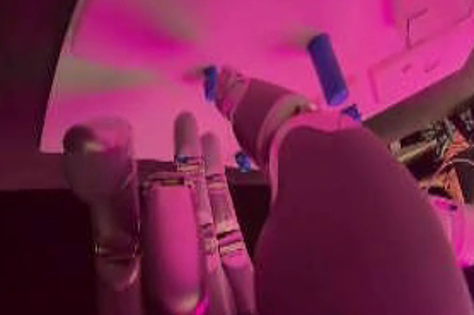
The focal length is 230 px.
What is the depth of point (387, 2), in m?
0.132
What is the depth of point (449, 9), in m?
0.125
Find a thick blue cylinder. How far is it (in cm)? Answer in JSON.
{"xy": [321, 51], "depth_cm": 13.6}
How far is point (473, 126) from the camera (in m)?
0.566
